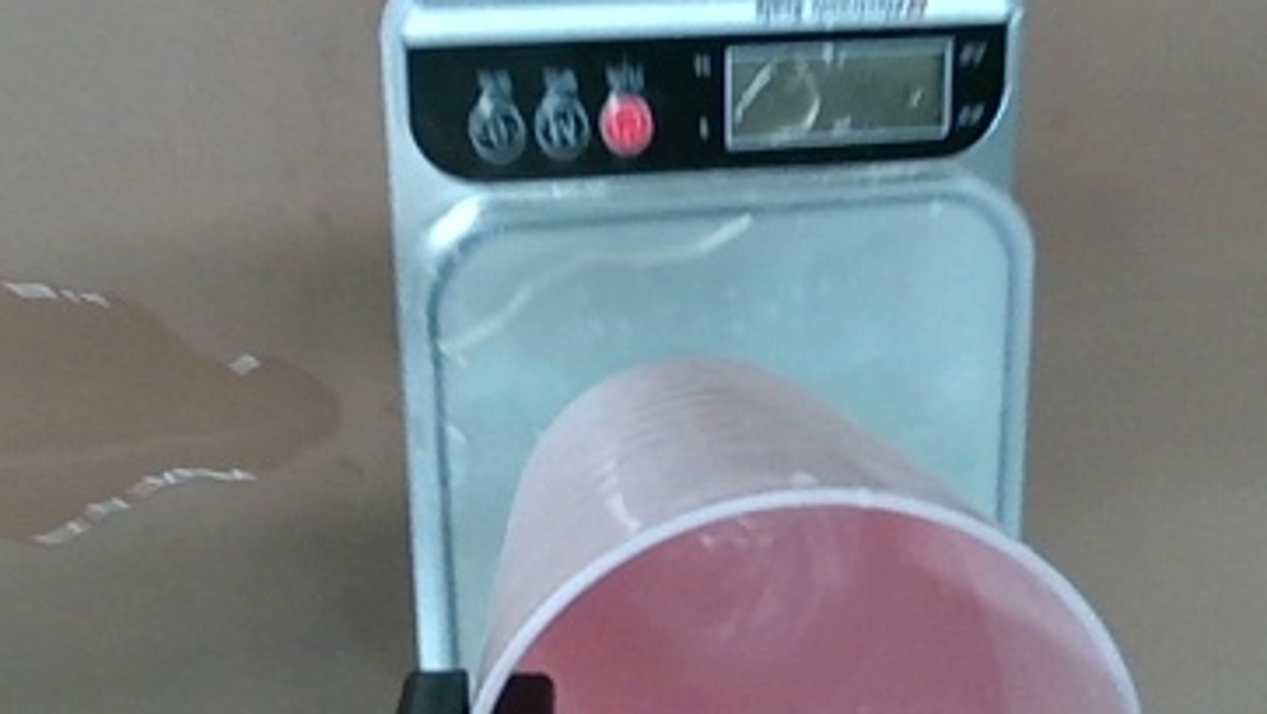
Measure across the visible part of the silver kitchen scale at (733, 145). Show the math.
Actual size ≈ 14.3 cm
Edge pixels: (400, 312), (1029, 286)
Size in pixels = sqrt((1029 - 400)^2 + (312 - 286)^2) = 630 px
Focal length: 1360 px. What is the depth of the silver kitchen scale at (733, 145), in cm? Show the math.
Distance from the camera = focal length * actual size / size in pixels = 1360 * 14.3 / 630 = 30.9 cm
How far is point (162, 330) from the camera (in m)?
0.316
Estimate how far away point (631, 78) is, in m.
0.298
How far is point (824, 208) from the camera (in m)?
0.300
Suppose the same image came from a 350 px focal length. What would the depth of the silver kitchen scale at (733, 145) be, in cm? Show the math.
Distance from the camera = focal length * actual size / size in pixels = 350 * 14.3 / 630 = 7.9 cm
